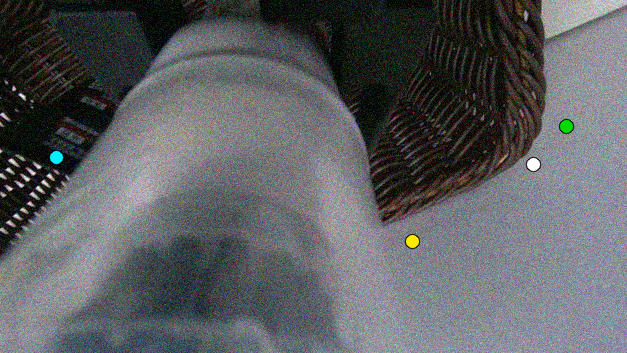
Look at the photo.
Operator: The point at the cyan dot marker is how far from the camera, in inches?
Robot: Approximately 4.5 in.
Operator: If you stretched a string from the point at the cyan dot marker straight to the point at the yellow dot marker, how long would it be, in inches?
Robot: Approximately 5.9 in.
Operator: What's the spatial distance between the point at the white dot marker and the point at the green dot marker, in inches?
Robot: Approximately 1.2 in.
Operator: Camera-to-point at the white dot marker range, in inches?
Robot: Approximately 7.1 in.
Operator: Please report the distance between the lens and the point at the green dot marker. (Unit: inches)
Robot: Approximately 7.4 in.
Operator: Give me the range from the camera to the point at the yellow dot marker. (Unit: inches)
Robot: Approximately 6.9 in.
